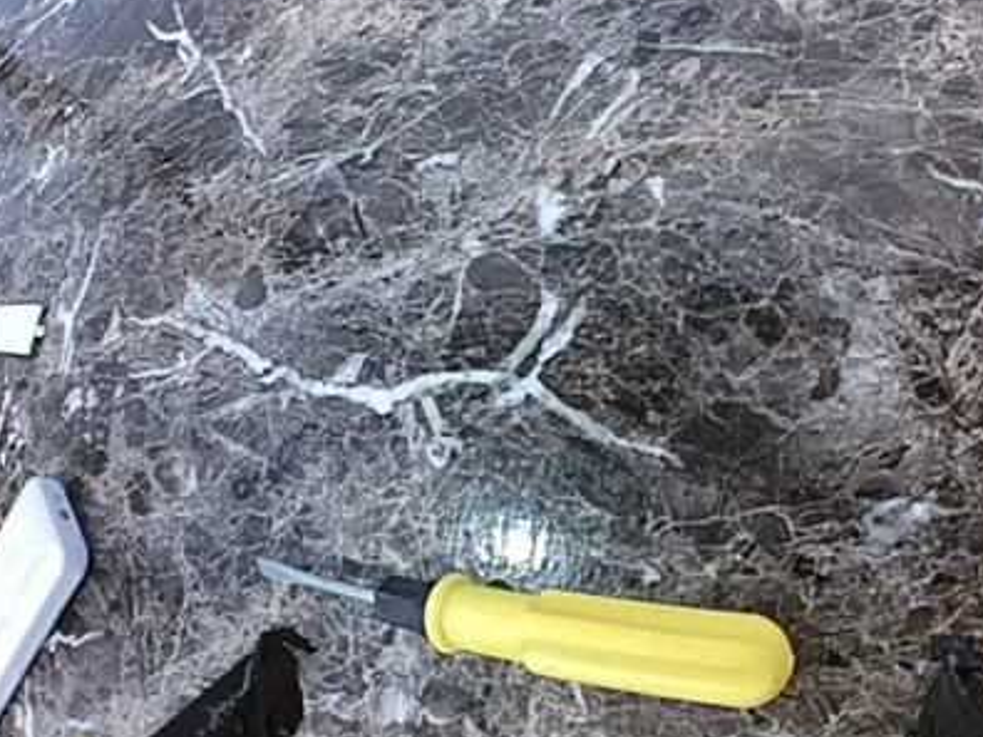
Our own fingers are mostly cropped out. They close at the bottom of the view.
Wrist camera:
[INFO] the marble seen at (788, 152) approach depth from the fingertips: 14 centimeters.
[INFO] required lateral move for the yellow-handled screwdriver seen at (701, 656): Right.
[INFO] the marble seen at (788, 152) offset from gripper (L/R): Right: 5 centimeters.
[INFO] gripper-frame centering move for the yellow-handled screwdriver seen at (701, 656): Right: 2 centimeters, down: 4 centimeters.
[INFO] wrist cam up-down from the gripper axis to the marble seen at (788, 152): Up: 3 centimeters.
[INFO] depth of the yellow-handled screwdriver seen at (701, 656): 15 centimeters.
